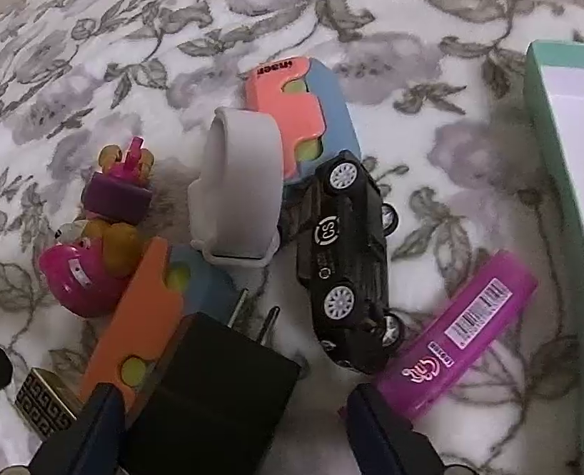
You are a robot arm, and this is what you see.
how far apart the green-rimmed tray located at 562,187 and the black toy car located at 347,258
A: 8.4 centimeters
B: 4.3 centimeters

A

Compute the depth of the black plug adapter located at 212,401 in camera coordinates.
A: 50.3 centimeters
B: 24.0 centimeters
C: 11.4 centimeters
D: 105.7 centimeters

C

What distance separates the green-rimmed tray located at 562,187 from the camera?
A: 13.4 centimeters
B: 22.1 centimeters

A

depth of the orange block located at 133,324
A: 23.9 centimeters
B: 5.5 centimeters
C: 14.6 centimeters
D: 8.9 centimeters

C

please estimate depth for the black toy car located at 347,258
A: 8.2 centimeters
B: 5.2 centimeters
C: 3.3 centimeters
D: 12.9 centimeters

D

